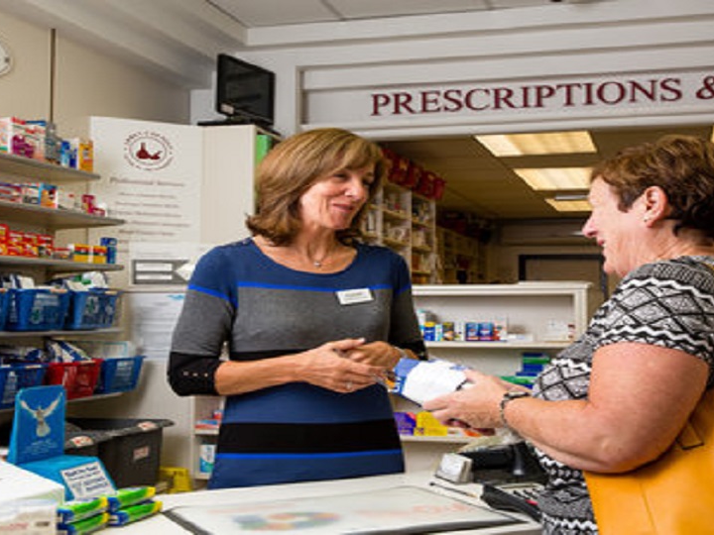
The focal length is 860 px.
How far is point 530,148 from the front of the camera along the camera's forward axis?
885 cm

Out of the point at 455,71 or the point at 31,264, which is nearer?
the point at 31,264

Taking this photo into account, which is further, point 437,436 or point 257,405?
point 437,436

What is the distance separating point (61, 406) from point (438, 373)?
966 millimetres

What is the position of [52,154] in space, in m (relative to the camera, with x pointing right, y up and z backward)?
(-1.55, 0.58, -4.45)

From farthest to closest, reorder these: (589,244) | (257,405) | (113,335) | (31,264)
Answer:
(589,244) > (113,335) > (31,264) > (257,405)

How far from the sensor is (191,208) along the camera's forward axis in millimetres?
5369

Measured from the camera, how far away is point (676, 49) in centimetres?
530

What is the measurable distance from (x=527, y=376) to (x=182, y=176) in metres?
2.42

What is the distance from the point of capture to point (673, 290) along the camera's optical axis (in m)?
1.24

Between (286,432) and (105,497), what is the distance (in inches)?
22.2

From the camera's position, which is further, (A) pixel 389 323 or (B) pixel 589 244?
(B) pixel 589 244

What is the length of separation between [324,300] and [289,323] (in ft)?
0.37

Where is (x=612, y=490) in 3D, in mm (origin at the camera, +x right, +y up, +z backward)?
(379, -332, -1261)

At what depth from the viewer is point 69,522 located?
4.89 feet

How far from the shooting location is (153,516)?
1.68m

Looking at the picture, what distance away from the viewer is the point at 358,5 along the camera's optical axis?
547 centimetres

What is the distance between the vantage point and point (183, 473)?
504cm

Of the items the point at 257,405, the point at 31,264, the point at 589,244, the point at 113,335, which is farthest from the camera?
the point at 589,244

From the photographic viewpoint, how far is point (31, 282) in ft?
13.8

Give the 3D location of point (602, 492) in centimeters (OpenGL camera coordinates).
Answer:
(37, -34, -127)

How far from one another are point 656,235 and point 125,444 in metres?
3.58

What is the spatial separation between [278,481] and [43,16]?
143 inches
